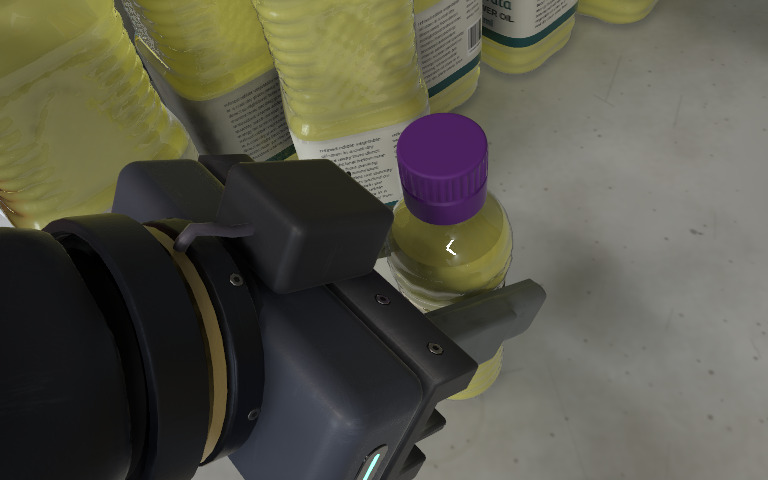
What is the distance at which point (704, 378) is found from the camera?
327 millimetres

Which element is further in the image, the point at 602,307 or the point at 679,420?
the point at 602,307

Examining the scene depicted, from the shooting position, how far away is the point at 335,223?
0.161 metres

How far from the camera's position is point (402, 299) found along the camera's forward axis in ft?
0.601

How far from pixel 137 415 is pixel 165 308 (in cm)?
2.3

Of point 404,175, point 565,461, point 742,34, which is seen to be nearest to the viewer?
point 404,175

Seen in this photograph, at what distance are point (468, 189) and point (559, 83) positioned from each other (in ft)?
0.961

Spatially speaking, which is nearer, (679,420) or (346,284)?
(346,284)

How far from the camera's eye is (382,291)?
0.183m

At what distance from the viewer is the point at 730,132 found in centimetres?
41.6

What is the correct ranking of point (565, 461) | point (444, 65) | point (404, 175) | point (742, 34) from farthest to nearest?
1. point (742, 34)
2. point (444, 65)
3. point (565, 461)
4. point (404, 175)

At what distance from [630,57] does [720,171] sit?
115mm

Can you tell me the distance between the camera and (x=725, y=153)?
407 mm

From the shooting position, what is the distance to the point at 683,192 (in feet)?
1.292

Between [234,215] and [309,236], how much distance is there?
25 mm

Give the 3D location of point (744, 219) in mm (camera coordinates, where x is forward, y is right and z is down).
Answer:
(378, 208, -12)

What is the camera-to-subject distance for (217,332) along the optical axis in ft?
0.475

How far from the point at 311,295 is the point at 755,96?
15.29 inches

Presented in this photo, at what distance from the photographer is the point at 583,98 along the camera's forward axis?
1.474 ft

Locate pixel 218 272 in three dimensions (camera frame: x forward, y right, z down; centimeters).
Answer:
(15.1, -3.8, 0.7)

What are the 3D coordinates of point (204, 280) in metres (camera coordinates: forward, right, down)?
(0.150, -0.041, 0.009)

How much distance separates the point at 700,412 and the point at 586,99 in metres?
0.223

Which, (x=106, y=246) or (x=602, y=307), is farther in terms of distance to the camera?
(x=602, y=307)
